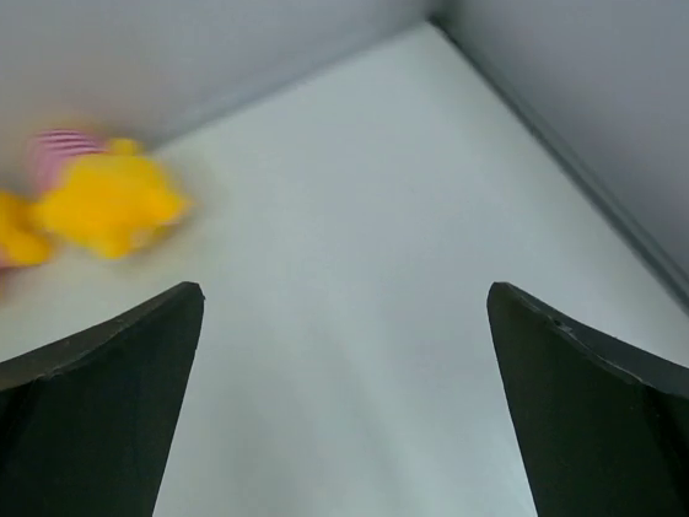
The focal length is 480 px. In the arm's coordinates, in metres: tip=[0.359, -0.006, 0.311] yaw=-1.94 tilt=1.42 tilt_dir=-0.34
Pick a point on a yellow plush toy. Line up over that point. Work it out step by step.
Yellow plush toy: pixel (108, 200)
Spot straight below the gripper: (410, 426)
Gap right in the image ≈ -0.256 m
Gap up in the image ≈ 0.186 m
Image right, in the arm's axes = (cos(yaw), sin(yaw)) = (cos(-1.94), sin(-1.94)) = (-0.361, -0.933)
Image up, in the arm's axes = (-sin(yaw), cos(yaw)) = (0.933, -0.361)
Move = gap right · image right + gap up · image up = -0.256 · (-0.361, -0.933) + 0.186 · (0.933, -0.361) = (0.266, 0.172) m
Goal = tip + move = (0.359, -0.006) + (0.266, 0.172) = (0.625, 0.166) m
Length of the move = √(0.266² + 0.172²) = 0.317 m
Lined up before moving (within 0.02 m)? 0.317 ≥ 0.02, so no
